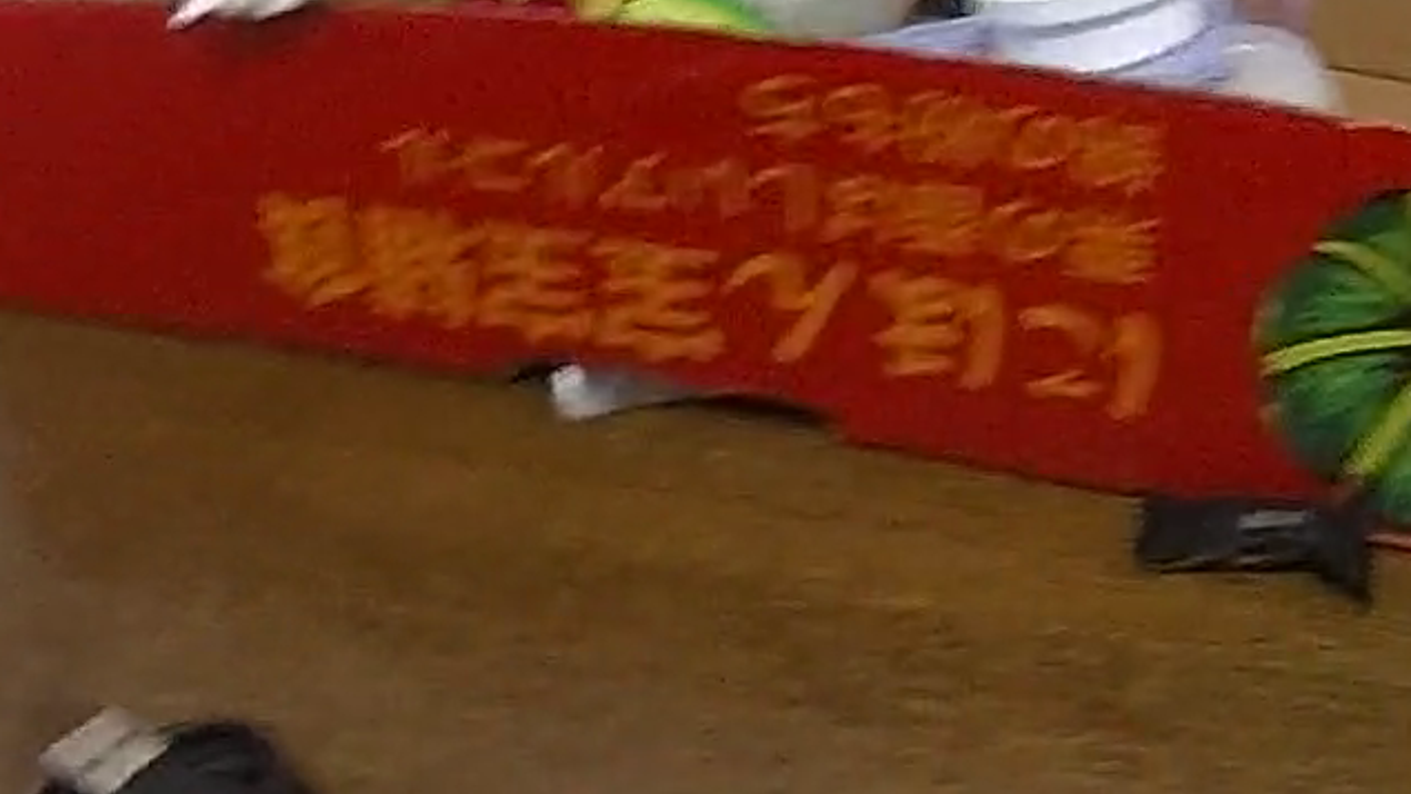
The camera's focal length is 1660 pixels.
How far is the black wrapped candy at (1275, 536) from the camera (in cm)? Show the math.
Actual size: about 3.5 cm
Endpoints: (1141, 514), (1369, 553)
Size in pixels = sqrt((1369 - 1141)^2 + (553 - 514)^2) = 231 px
Depth = focal length * actual size / size in pixels = 1660 * 3.5 / 231 = 25.2 cm
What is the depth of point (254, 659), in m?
0.225
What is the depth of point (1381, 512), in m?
0.238
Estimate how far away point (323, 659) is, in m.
0.225
